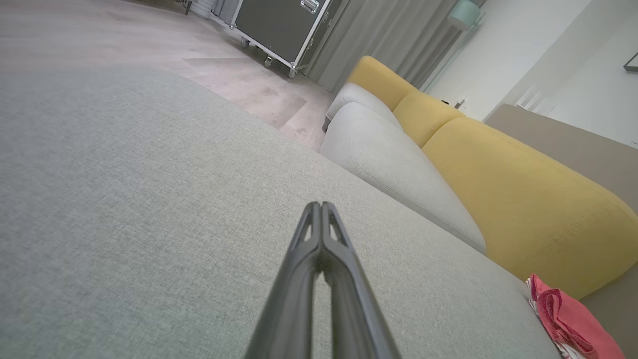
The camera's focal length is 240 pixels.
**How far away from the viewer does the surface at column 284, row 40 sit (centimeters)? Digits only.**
227.1

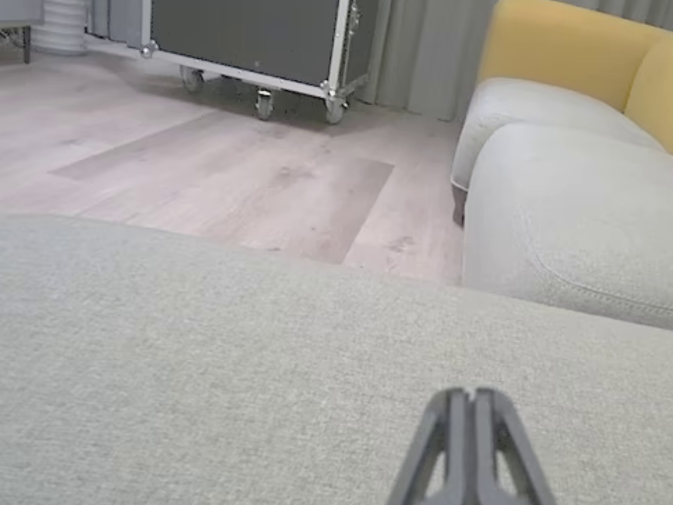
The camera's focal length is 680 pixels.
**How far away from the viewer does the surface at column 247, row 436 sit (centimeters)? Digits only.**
27.0

